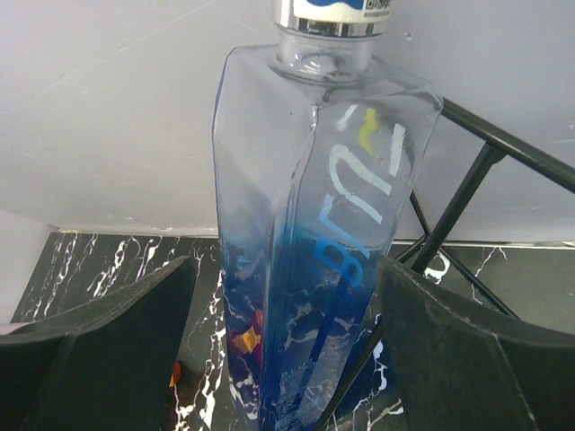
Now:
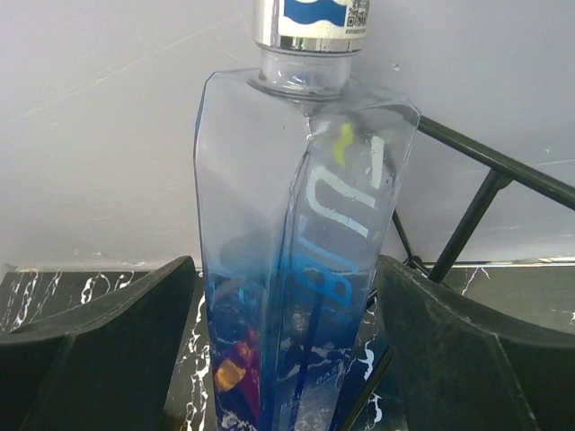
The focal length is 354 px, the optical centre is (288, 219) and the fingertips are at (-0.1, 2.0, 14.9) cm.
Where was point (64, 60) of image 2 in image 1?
[89, 29]
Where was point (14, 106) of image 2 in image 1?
[48, 74]
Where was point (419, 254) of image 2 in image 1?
[435, 231]
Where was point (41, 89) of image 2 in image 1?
[70, 58]
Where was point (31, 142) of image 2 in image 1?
[64, 109]
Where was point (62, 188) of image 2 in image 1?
[94, 154]
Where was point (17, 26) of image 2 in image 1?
out of view
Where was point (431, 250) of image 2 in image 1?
[448, 228]
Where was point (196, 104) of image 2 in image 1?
[217, 79]
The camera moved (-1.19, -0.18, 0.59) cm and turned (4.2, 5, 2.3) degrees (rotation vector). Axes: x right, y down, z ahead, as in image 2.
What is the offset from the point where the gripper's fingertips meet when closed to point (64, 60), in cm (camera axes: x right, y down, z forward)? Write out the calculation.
In image 1: (89, 29)
Lens distortion: small
With the camera's turn undone = (89, 29) rotated by (-4.2, -5, -2.3) degrees = (47, 61)
Parallax in x = 47 - 64 = -17 px
Pixels from centre = 47 - 288 = -241 px
Depth = (focal length * move right - pixels from centre * move ahead) / parallax = (354 * (-1.19) - (-241) * 0.59) / (-17) = (-421.26 - (-142.19)) / (-17) = -279.07 / (-17) = 16.4 cm
Right of the camera ≈ -10.5 cm
Down from the camera ≈ -7.5 cm
Offset = (right, down, depth) - fingertips = (-10.5, -7.5, 16.4) - (-0.1, 2.0, 14.9) = (-10.4, -9.5, 1.5) cm
Would closing now pinch that exact spot? no
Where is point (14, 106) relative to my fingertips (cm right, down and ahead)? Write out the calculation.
In image 1: (48, 74)
Lens distortion: small, but the shift is too small to rely on once the turn is undone
Estimated depth ≈ 21.0 cm
Right of the camera ≈ -16.5 cm
Down from the camera ≈ -6.8 cm
Offset = (right, down, depth) - fingertips = (-16.5, -6.8, 21.0) - (-0.1, 2.0, 14.9) = (-16.4, -8.8, 6.1) cm
Would closing now pinch that exact spot? no
